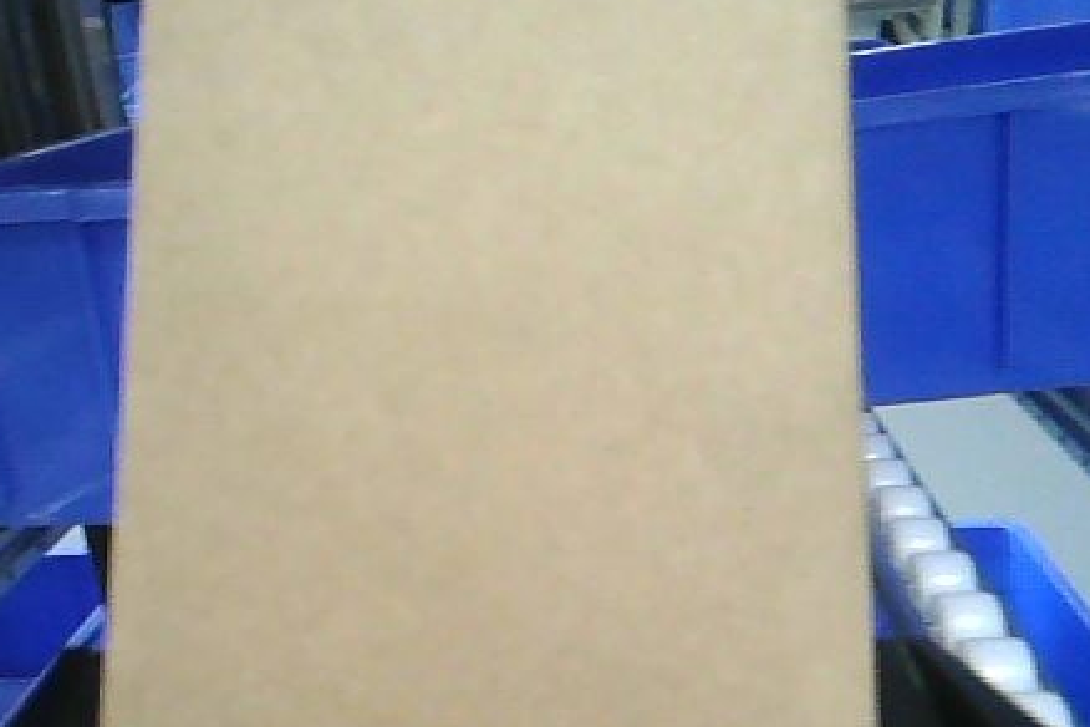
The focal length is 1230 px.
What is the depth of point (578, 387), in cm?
7.9
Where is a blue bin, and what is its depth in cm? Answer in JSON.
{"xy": [1076, 207], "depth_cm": 60.3}
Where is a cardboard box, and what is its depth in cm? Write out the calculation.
Pixel: (491, 407)
Opposite edges: (123, 430), (859, 430)
Apparent size = 859 - 123 = 736 px
Real size ≈ 4.7 cm
Distance from the camera = focal length · real size / apparent size = 1230 · 4.7 / 736 = 7.9 cm
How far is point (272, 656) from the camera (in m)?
0.079
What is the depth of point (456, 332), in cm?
7.9
